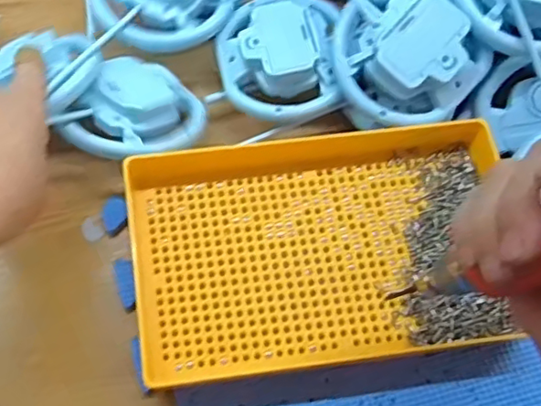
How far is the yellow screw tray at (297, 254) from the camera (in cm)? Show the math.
Edge pixels: (125, 201), (498, 155)
Real size ≈ 24.6 cm
Size in pixels = √((498 - 125)² + (201 - 155)²) = 376 px
Focal length ≈ 580 px
Distance from the camera = focal length × real size / size in pixels = 580 × 24.6 / 376 = 37.9 cm
